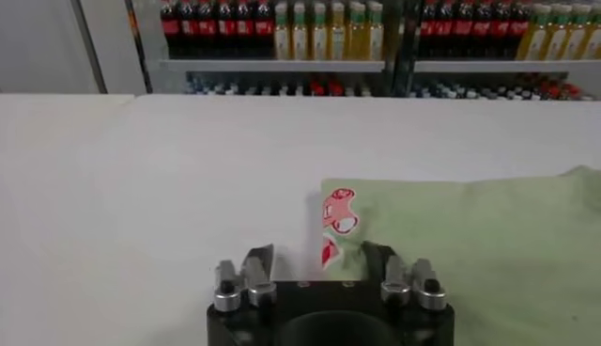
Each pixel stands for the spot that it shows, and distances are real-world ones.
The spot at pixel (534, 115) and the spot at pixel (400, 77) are 71 cm apart.
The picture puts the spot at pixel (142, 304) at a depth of 21 cm.
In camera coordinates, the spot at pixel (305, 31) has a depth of 119 cm.
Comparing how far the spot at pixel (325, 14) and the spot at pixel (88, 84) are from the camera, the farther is the spot at pixel (88, 84).
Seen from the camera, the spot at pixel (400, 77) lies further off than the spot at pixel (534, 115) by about 66 cm.
